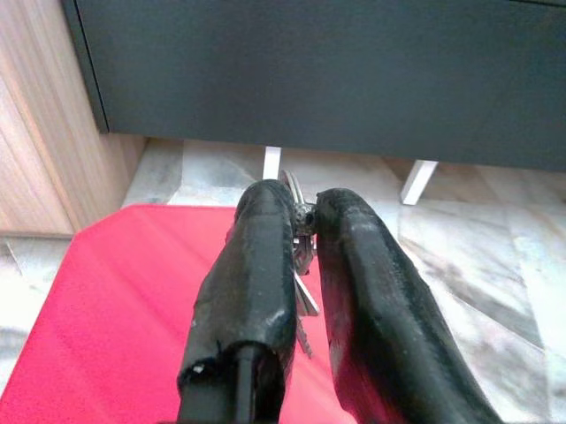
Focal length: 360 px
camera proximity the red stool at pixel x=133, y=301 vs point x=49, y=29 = The red stool at pixel x=133, y=301.
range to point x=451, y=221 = 100.3 cm.
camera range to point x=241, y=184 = 101.4 cm.
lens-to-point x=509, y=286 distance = 86.5 cm.
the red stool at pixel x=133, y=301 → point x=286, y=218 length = 19.8 cm.
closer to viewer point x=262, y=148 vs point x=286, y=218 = Point x=286, y=218.
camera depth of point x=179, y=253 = 26.5 cm.
